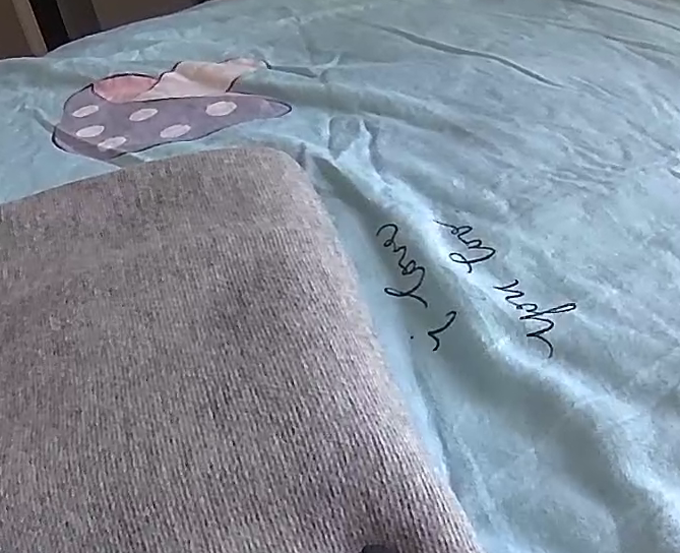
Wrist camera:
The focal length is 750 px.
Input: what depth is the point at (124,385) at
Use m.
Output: 0.193m
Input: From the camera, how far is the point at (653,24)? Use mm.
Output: 435mm
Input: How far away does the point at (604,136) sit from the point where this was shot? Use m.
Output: 0.332m
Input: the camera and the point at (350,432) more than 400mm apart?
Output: no
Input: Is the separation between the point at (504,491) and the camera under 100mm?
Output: no
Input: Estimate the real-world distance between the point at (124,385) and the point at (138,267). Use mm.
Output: 47mm
